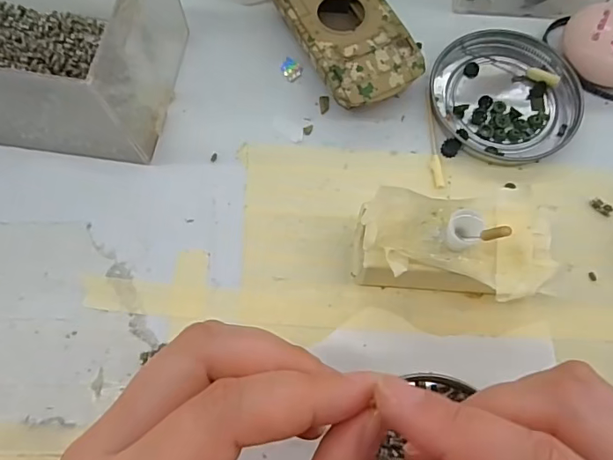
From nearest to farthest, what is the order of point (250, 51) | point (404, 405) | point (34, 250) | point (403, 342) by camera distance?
point (404, 405) < point (403, 342) < point (34, 250) < point (250, 51)

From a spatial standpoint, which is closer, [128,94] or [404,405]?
[404,405]

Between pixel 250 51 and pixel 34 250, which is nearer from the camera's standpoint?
pixel 34 250

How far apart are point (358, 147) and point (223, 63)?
0.296 ft

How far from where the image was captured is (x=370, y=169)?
0.816 ft

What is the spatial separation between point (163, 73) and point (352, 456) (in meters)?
0.217

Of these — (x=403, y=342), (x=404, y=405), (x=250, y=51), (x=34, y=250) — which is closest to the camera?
(x=404, y=405)

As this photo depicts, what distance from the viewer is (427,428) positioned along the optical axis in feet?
0.398

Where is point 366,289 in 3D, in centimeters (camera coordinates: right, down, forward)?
(2.8, 2.7, 22.9)

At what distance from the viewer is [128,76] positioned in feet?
0.875

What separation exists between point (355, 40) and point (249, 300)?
0.139m

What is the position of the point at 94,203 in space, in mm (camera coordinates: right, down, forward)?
(-103, -13, 249)

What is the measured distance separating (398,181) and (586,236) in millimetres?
96

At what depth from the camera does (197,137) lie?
25.7 centimetres

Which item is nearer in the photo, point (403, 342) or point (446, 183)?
point (403, 342)

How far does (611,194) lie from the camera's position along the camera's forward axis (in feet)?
0.783

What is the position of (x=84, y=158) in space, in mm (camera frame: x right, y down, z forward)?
(-110, -36, 253)

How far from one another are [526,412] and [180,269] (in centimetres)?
16.2

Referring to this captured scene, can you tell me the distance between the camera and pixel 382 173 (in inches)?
9.74

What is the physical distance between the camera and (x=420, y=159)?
24.9 centimetres

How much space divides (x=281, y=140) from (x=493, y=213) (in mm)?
113

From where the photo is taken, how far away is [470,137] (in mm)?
250

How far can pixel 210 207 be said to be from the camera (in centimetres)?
24.6
